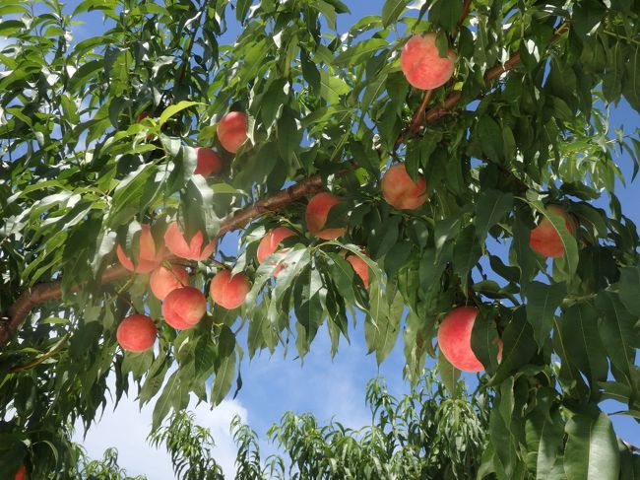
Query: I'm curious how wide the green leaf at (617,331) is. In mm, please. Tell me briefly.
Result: A gripper closing on the green leaf at (617,331) needs an opening of about 43 mm.
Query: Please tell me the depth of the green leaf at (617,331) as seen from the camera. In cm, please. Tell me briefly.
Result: The distance from the camera to the green leaf at (617,331) is 129.5 cm.
